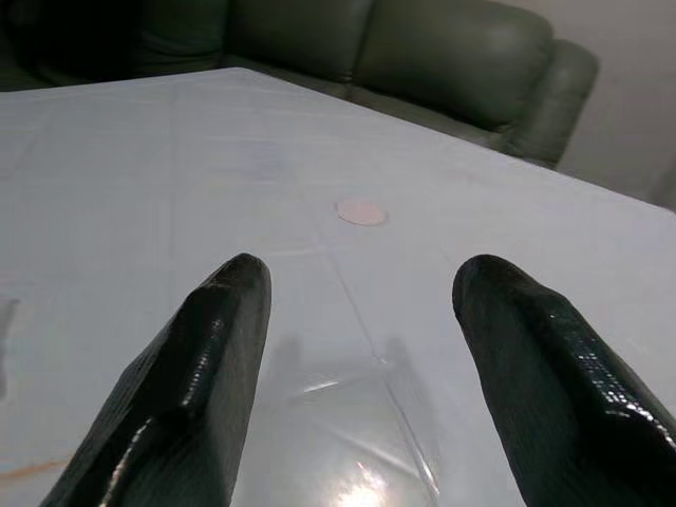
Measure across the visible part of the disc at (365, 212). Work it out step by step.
Physical size ≈ 4.8 cm
Opposite edges: (336, 210), (387, 215)
Size in the image = √((387 - 336)² + (215 - 210)²) = 51 px
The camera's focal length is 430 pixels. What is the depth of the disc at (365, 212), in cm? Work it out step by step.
Depth = focal length · physical size / size in the image = 430 · 4.8 / 51 = 40.5 cm
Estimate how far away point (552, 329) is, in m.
0.067
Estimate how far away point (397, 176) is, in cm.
49.0
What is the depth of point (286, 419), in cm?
19.0
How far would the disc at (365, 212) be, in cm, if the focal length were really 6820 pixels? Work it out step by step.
Depth = focal length · physical size / size in the image = 6820 · 4.8 / 51 = 641.9 cm
